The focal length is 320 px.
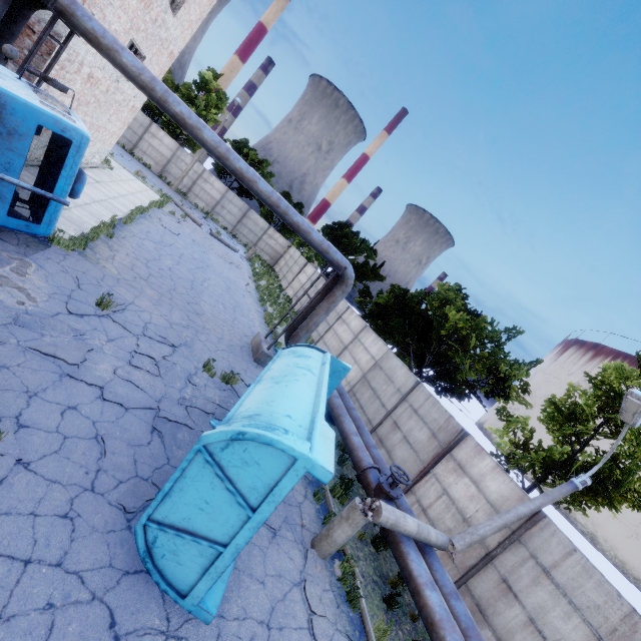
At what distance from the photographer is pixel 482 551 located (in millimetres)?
8734

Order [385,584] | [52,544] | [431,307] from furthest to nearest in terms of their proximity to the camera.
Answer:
[431,307]
[385,584]
[52,544]

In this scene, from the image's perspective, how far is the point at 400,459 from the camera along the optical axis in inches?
474

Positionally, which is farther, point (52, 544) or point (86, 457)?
point (86, 457)

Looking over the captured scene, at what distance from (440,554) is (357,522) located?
4781mm

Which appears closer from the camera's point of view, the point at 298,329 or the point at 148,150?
the point at 298,329

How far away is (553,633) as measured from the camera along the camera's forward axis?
703cm

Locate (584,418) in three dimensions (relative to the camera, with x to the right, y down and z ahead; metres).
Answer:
(11.09, 4.10, 13.47)

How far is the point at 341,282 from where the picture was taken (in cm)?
1261

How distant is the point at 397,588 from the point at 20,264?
11731 millimetres

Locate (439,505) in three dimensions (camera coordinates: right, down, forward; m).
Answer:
(3.77, 5.87, 10.19)

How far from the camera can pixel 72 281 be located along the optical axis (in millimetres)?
8305

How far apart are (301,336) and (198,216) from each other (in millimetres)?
22765

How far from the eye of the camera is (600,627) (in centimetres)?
662

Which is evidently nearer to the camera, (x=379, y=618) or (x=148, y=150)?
(x=379, y=618)

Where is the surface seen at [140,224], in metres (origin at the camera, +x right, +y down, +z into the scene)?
(-8.98, -4.78, 16.00)

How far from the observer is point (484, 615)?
7.99 metres

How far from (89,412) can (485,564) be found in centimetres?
1014

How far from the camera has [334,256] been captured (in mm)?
11930

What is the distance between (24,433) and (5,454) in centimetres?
45

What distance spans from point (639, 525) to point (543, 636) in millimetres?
67783

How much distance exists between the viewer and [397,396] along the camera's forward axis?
13.8 m

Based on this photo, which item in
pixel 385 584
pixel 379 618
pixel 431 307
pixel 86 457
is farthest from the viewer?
pixel 431 307
